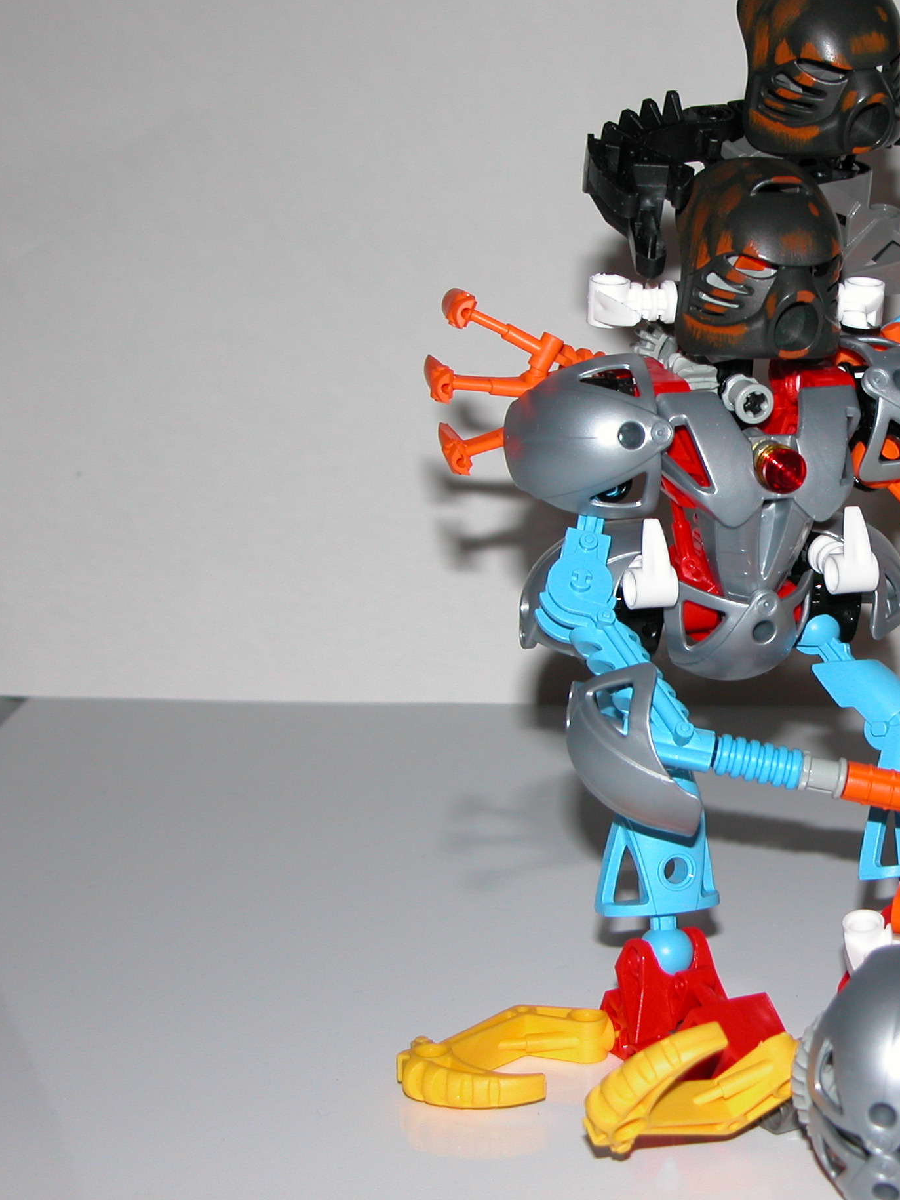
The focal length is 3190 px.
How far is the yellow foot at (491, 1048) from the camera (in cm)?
60.8
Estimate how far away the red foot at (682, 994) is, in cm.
64.1
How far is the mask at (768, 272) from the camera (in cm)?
59.0
